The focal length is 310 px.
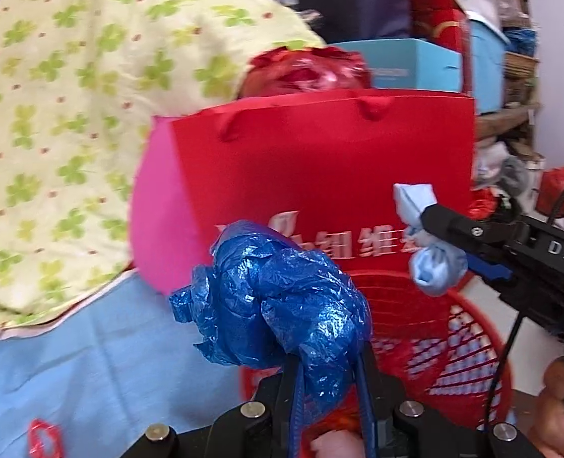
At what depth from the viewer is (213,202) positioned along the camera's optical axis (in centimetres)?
36.8

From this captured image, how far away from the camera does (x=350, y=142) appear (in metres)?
0.269

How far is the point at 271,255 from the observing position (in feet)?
0.411

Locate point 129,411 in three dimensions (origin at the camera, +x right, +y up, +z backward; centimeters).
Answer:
(-23.5, -25.0, -35.4)

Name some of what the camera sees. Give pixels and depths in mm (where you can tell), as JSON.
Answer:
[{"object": "green clover-print sheet", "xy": [49, 102]}, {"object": "pinkish wad", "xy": [341, 454], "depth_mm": 229}, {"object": "tall red paper gift bag", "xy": [326, 177], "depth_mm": 289}, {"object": "light blue cloth", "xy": [89, 379], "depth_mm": 420}, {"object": "crumpled dark blue plastic bag", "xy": [271, 303], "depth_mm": 113}, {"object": "red mesh basket", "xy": [452, 358]}]

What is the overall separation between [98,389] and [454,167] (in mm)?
592

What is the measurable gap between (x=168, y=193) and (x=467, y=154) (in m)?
0.437

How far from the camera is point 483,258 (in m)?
0.138

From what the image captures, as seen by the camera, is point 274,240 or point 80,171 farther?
point 80,171

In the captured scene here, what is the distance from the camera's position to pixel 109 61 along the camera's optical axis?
63.2cm

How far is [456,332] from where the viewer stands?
0.277 meters

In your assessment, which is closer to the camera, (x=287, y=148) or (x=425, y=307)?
(x=287, y=148)

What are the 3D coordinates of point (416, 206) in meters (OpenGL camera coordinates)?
(0.084, 0.016, -0.183)

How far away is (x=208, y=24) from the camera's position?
0.558 metres

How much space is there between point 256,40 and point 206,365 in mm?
609

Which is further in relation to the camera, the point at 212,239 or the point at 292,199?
the point at 212,239

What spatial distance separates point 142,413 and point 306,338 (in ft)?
1.275

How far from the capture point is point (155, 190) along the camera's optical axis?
529mm
